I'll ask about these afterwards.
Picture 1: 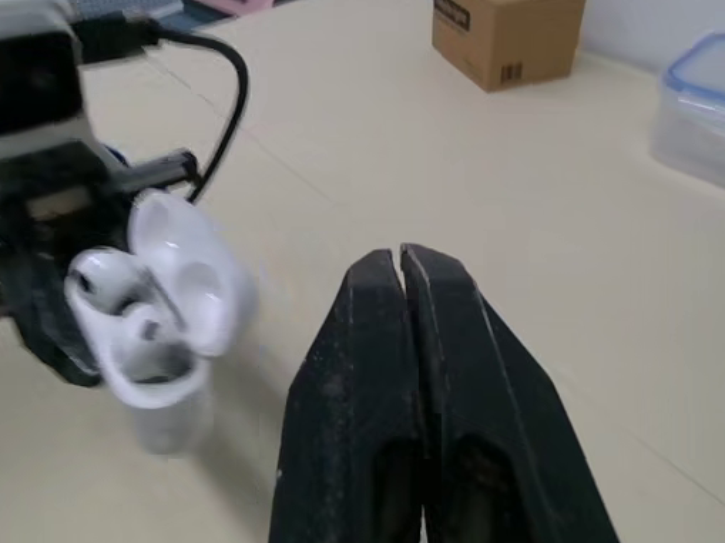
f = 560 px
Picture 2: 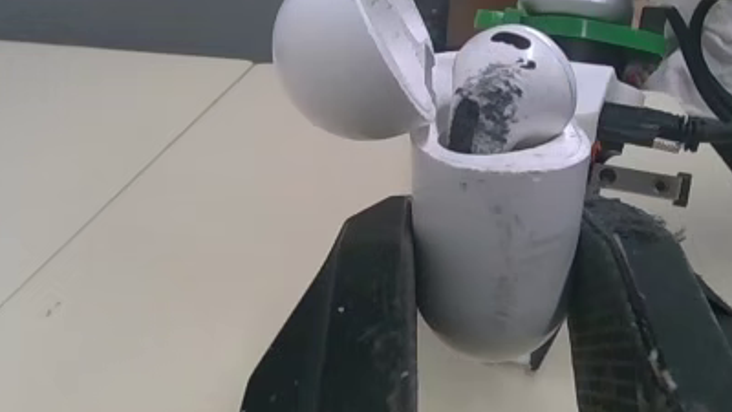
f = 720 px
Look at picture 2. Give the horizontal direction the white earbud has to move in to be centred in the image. left
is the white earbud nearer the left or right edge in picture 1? left
